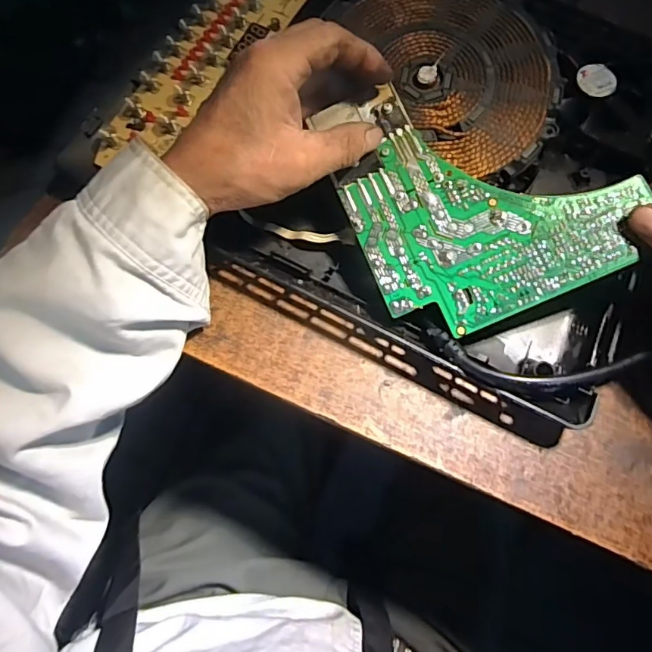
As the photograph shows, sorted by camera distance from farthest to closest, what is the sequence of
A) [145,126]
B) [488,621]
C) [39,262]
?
[488,621] > [145,126] > [39,262]

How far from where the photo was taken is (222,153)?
25.6 centimetres

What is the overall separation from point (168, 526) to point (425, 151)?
0.477 m

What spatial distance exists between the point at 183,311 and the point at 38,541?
0.152m

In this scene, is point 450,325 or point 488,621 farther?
point 488,621

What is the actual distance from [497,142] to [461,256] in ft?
0.313

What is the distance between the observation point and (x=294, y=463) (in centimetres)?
61.8

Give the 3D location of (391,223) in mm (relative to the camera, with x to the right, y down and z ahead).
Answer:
(40, -64, 302)

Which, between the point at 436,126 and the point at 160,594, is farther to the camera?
the point at 160,594

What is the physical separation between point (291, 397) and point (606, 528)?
196 millimetres

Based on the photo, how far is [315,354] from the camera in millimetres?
333

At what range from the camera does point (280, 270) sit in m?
0.330

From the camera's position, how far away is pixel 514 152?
0.320 metres

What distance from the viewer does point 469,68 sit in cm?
33.2

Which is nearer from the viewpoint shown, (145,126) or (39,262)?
(39,262)

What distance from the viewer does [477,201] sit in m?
0.290

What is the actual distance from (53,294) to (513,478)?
0.902ft

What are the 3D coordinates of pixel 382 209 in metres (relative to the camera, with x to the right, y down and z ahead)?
(0.034, -0.073, 0.304)

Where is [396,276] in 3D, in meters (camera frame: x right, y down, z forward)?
(0.042, -0.031, 0.302)

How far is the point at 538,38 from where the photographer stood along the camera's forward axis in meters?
0.326

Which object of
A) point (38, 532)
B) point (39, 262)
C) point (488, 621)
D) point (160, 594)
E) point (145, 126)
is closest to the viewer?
point (39, 262)

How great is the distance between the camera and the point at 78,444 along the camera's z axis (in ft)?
1.058

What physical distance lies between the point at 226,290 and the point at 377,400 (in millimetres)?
123
